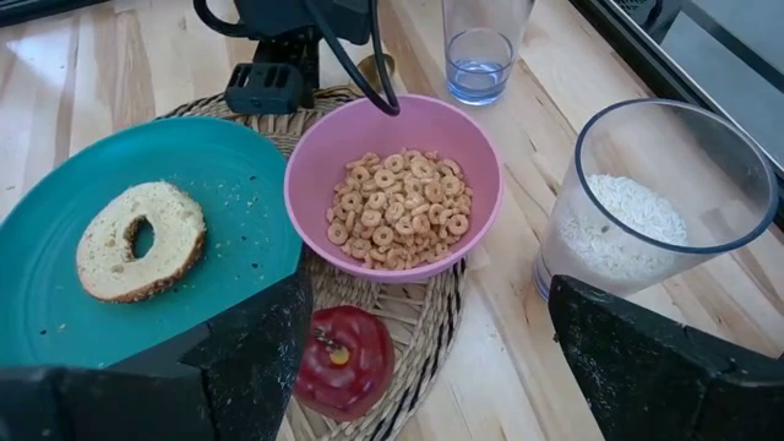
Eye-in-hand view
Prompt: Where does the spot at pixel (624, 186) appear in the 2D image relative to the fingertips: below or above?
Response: above

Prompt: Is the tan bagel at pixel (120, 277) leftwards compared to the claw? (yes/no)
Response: yes

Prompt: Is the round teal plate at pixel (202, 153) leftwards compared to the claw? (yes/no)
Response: yes

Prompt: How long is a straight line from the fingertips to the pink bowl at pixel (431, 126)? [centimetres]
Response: approximately 25.3 cm

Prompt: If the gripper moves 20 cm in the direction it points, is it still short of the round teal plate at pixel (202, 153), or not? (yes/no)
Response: yes

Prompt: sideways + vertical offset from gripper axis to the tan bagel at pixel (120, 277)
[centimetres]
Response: left: 22.7 cm and down: 9.1 cm

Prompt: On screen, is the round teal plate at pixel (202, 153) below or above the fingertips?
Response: above

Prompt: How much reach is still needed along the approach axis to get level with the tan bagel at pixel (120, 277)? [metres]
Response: approximately 0.174 m

